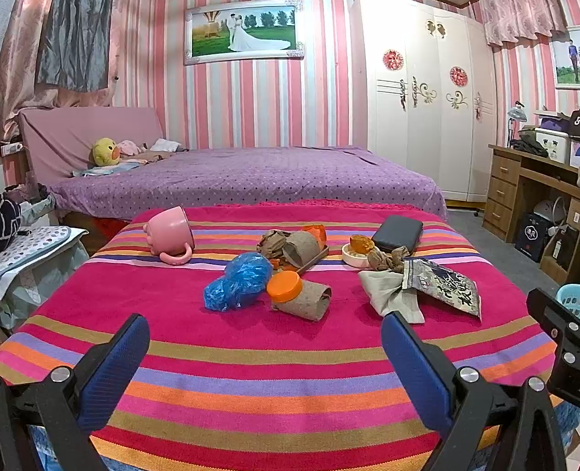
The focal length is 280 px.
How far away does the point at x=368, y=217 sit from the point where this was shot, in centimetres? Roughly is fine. Roughly 59 cm.
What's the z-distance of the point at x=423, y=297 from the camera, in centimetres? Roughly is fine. Roughly 33 cm.
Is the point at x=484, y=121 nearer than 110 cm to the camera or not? No.
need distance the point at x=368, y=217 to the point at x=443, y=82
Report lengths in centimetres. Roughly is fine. Roughly 255 cm.
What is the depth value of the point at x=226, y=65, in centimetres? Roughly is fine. Roughly 265 cm.
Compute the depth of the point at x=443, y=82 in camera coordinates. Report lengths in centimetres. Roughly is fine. Roughly 218 cm.
